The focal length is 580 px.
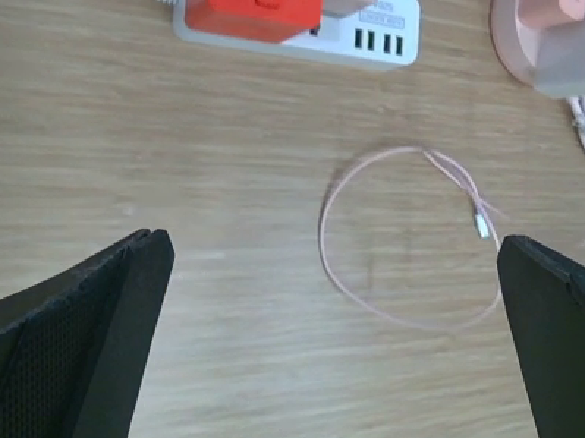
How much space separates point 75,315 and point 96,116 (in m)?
0.259

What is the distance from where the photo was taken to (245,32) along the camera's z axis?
317mm

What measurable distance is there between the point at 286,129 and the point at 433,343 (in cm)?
20.2

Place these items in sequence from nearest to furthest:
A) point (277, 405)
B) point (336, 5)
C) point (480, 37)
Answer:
1. point (336, 5)
2. point (277, 405)
3. point (480, 37)

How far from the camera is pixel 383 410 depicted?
433 millimetres

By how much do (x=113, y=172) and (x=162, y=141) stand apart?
0.109ft

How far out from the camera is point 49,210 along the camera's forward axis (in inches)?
13.26

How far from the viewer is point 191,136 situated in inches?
14.21

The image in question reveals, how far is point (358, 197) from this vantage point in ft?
1.339

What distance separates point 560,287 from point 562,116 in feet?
1.385

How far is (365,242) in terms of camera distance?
0.414 meters

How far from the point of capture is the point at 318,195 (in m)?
0.396

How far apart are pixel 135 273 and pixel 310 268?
0.893 feet

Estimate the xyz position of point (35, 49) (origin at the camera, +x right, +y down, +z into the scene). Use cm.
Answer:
(-14.2, -9.5, 32.5)

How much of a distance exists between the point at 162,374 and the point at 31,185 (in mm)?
137

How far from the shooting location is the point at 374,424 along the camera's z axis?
16.98 inches

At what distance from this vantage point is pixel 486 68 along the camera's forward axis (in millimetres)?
438

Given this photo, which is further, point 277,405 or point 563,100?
point 563,100

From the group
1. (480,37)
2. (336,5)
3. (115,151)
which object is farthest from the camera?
(480,37)

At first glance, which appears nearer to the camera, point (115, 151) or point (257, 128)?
point (115, 151)

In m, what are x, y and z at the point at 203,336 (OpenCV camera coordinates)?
(-0.056, 0.074, 0.377)

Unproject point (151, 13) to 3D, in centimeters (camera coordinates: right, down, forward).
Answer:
(-8.4, -12.3, 34.5)
